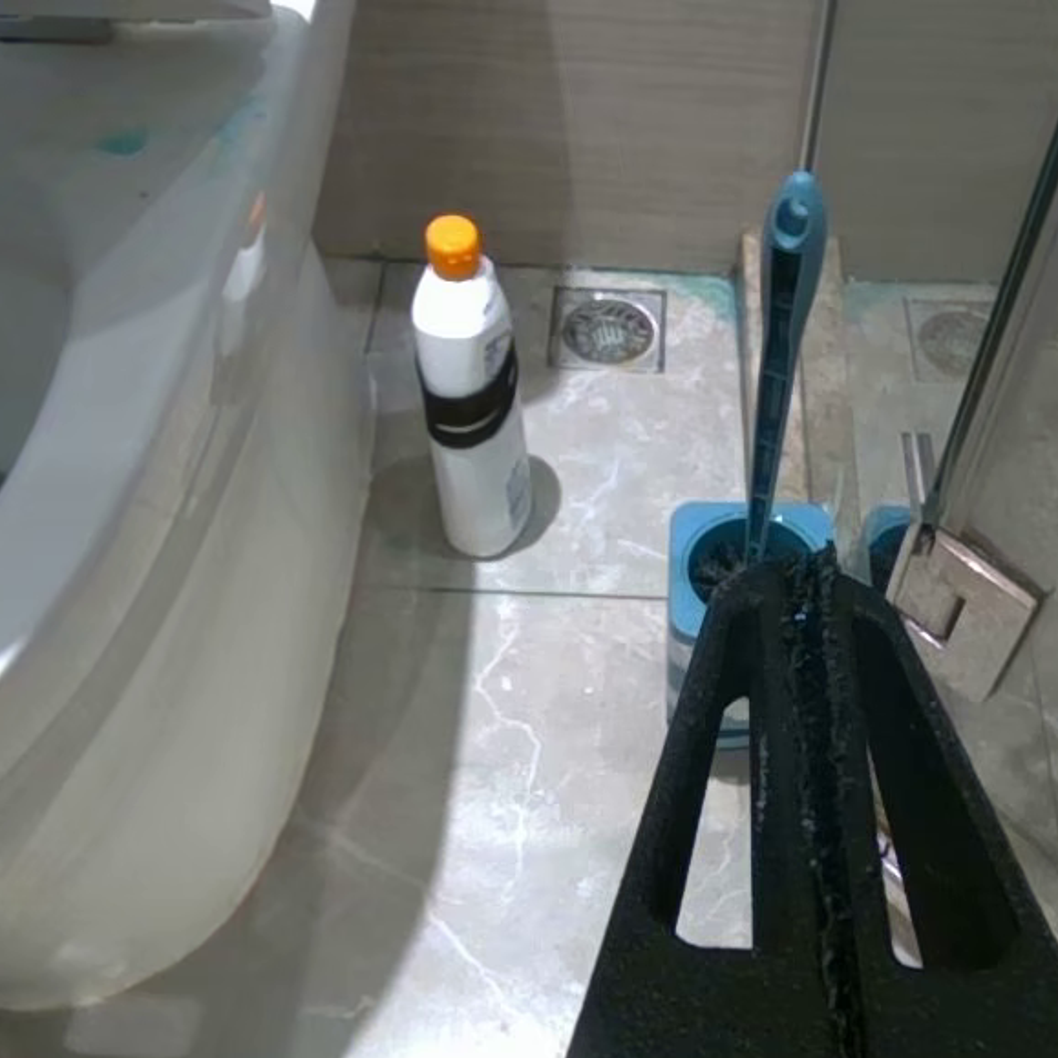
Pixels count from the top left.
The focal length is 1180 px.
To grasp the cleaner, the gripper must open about 5.8 cm.
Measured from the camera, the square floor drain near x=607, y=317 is 93.2 cm away.
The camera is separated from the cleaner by 66.1 cm.
